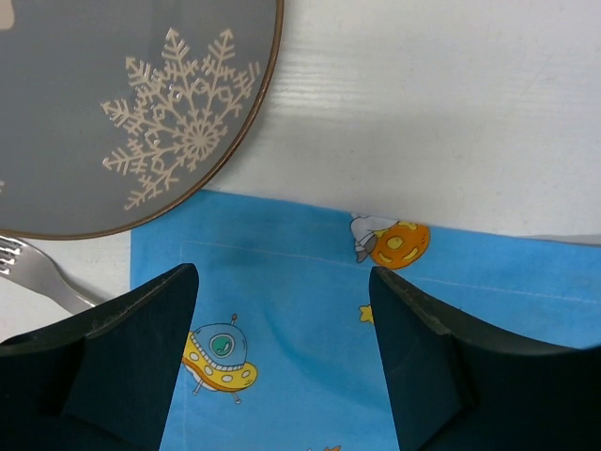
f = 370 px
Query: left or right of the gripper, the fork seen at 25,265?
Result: Left
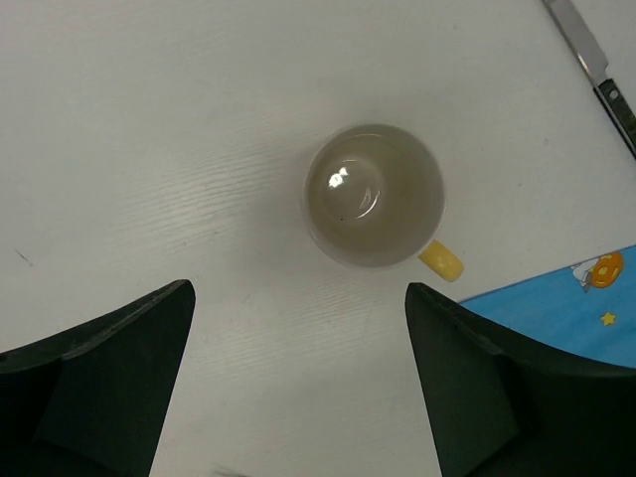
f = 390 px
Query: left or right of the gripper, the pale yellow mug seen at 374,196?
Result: Right
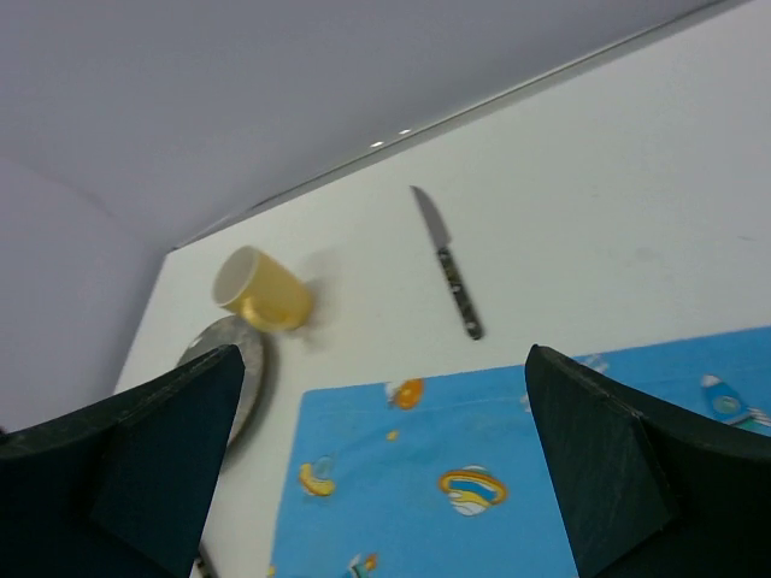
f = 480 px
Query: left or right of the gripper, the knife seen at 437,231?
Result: Right
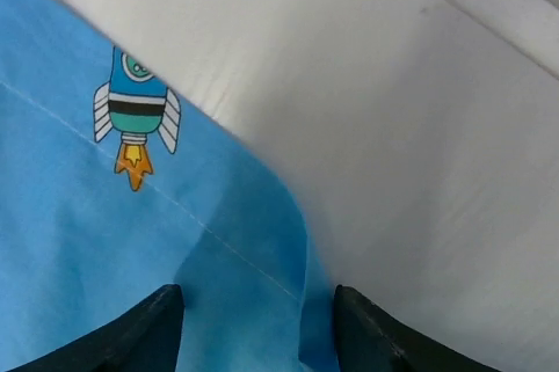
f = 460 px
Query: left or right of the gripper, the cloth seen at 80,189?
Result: Left
